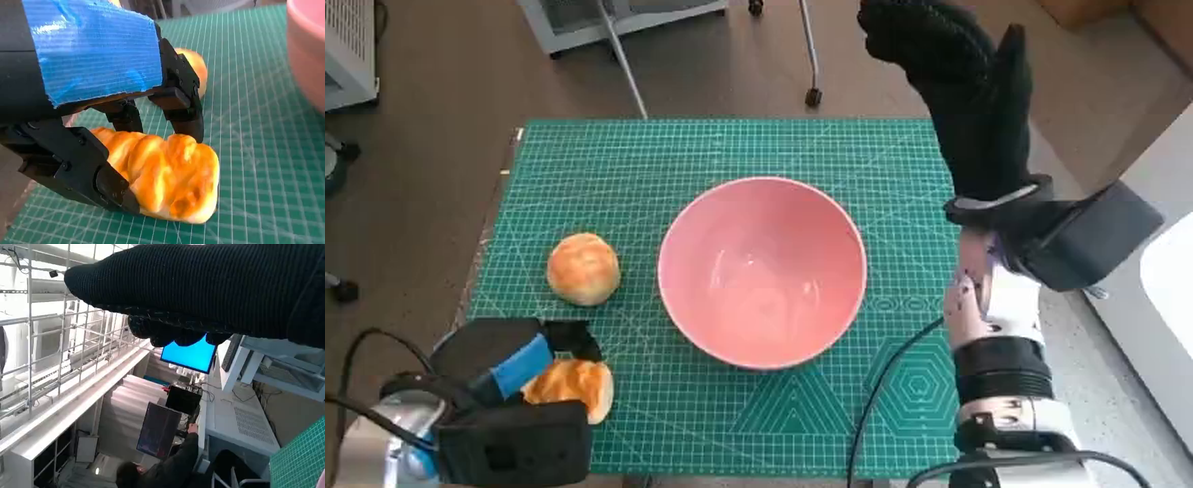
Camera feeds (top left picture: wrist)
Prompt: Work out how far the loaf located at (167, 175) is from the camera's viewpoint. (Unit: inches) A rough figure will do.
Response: 5

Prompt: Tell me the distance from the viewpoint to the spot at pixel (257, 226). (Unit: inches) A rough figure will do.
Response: 6

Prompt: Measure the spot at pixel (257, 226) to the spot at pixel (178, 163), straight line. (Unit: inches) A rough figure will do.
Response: 3

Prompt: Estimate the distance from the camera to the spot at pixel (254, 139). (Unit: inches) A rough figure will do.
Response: 7

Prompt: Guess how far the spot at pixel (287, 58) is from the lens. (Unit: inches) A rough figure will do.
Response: 10

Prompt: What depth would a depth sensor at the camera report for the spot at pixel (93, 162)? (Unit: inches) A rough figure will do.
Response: 3

